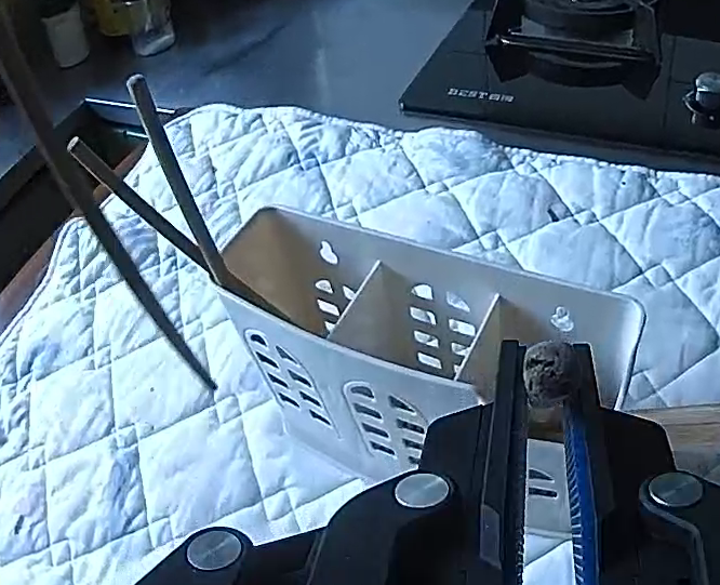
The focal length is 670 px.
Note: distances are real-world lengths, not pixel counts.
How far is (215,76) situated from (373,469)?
585 mm

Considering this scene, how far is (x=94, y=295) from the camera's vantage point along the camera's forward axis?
0.536 metres

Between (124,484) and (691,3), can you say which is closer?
(124,484)

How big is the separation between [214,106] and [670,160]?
1.555 ft

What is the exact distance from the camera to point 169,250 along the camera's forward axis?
21.74 inches

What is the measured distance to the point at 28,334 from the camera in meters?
0.514

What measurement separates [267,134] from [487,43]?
0.292 m

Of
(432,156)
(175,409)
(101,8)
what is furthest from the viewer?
(101,8)

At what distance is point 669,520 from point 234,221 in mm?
519

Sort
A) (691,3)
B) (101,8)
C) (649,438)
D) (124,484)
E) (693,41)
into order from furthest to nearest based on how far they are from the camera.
(101,8)
(691,3)
(693,41)
(124,484)
(649,438)

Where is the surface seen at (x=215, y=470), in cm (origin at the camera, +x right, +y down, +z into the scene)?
(-9.5, 11.2, 40.7)

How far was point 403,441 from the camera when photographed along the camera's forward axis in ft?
1.050

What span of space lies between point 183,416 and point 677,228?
386mm

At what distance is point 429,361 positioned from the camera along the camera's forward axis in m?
0.363

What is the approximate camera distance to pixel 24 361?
49.7 cm

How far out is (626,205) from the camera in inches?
19.36

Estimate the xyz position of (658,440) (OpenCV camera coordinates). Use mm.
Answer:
(43, 23, 90)

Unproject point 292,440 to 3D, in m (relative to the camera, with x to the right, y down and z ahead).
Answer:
(-0.045, 0.093, 0.413)

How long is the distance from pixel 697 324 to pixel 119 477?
400 millimetres

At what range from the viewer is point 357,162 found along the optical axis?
58.8 centimetres

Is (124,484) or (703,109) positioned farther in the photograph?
(703,109)

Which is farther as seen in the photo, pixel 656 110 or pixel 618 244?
pixel 656 110

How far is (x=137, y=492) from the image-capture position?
40.4 centimetres
